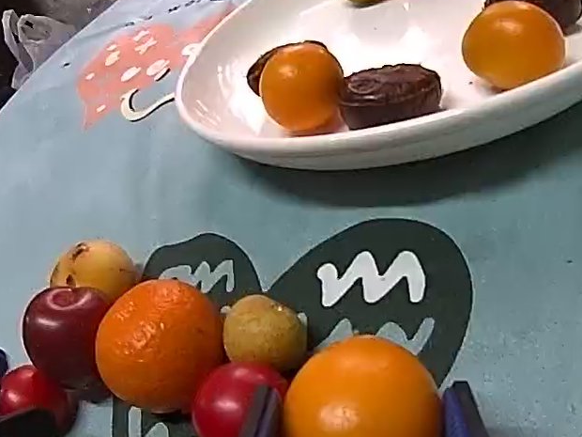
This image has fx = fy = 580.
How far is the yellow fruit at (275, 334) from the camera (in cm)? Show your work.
True size ≈ 2.7 cm
Endpoints: (223, 322), (306, 342)
Apparent size = √((306 − 223)² + (342 − 322)²) = 85 px
Depth = focal length × true size / apparent size = 580 × 2.7 / 85 = 18.4 cm
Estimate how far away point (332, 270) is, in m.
0.205
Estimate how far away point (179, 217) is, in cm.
25.9
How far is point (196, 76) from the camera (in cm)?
29.5
